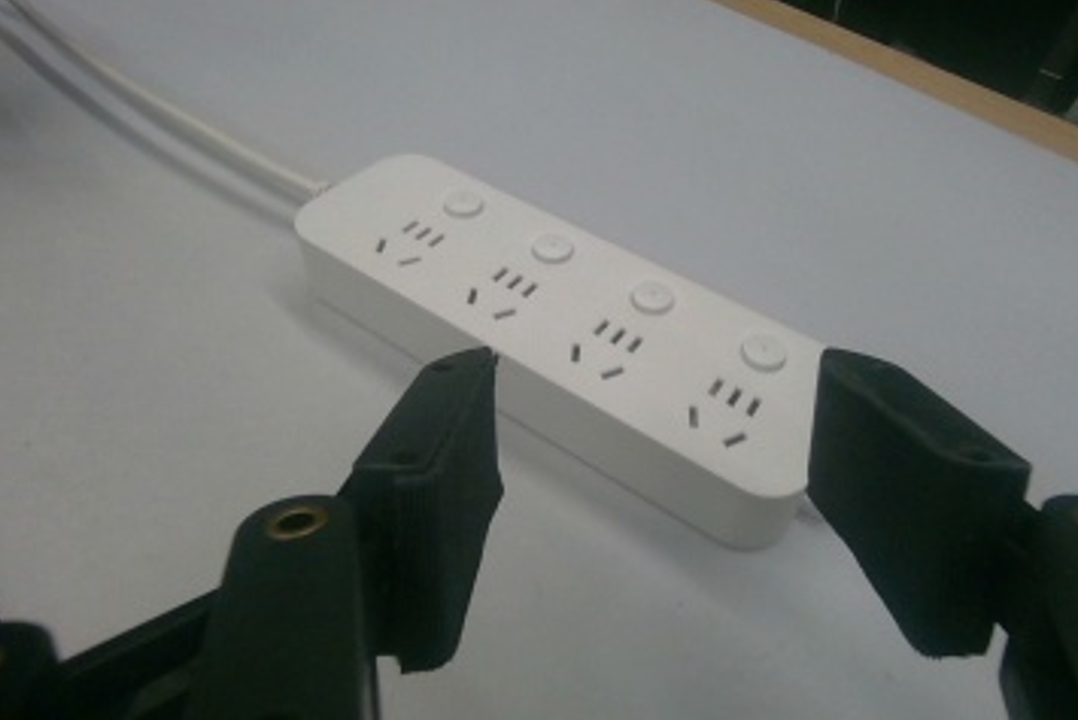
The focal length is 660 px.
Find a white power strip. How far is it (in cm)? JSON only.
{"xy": [651, 375], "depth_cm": 20.3}
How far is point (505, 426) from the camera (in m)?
0.224
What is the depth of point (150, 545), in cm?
18.8
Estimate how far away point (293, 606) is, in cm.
5.5
